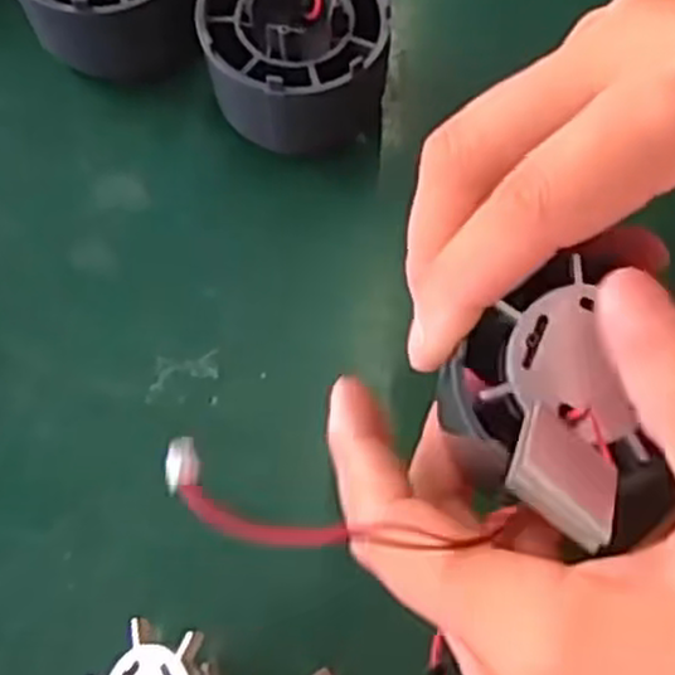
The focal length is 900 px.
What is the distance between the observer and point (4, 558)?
0.234 metres

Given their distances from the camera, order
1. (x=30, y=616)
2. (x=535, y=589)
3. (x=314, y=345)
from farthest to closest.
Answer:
(x=314, y=345)
(x=30, y=616)
(x=535, y=589)

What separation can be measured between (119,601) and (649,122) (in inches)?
6.61

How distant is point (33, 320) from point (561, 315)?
5.91 inches

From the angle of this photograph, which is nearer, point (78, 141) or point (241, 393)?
point (241, 393)

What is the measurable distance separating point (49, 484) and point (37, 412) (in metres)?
0.020

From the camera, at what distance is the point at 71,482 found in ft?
0.791

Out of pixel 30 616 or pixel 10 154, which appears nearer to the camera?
pixel 30 616

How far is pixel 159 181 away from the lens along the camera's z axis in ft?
0.889

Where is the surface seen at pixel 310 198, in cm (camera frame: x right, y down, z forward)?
(-0.7, -4.1, 26.8)

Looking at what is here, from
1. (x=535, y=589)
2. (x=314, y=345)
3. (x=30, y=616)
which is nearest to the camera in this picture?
(x=535, y=589)

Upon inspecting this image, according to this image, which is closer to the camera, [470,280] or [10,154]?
[470,280]

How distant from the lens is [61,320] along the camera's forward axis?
25.7 cm

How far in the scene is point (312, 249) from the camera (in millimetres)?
262

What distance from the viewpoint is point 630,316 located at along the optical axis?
159 millimetres

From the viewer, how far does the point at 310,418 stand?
24.8 cm

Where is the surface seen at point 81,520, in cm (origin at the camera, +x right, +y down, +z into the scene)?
(-6.5, 4.7, 23.8)

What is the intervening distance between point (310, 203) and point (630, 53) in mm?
121

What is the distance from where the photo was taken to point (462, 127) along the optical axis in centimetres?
18.1

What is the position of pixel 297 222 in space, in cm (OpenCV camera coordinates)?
(-1.1, -3.4, 26.5)

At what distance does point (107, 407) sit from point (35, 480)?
25mm

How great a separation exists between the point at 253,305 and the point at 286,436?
0.127 feet

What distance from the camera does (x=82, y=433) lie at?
0.804 feet
